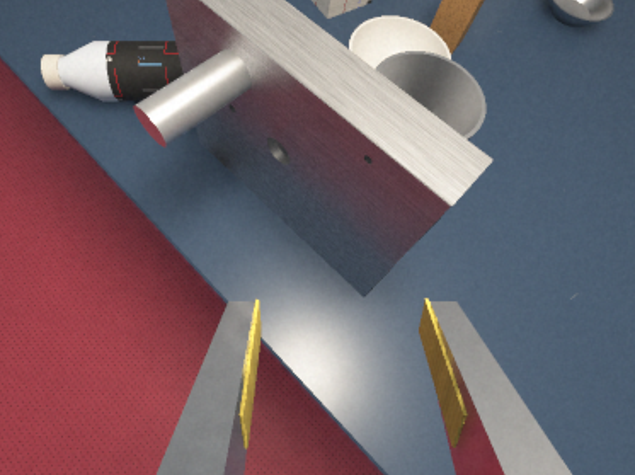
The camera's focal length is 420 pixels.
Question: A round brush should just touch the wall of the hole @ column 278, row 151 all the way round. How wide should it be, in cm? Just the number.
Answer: 2

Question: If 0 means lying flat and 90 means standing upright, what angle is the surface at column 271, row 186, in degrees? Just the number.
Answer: 90

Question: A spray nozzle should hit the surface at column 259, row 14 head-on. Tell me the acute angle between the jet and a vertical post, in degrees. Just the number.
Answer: 0

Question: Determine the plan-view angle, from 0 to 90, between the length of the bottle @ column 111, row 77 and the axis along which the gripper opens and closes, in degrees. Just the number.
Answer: 6

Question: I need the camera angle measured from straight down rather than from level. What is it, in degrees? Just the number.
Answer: 22

